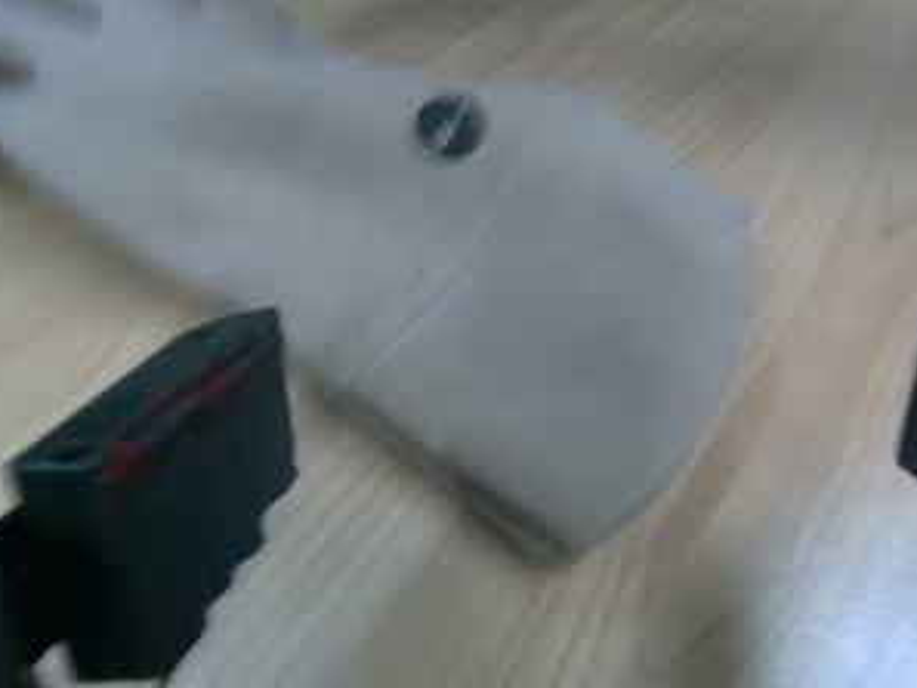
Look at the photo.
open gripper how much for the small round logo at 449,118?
14 mm
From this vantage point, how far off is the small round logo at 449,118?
144 mm
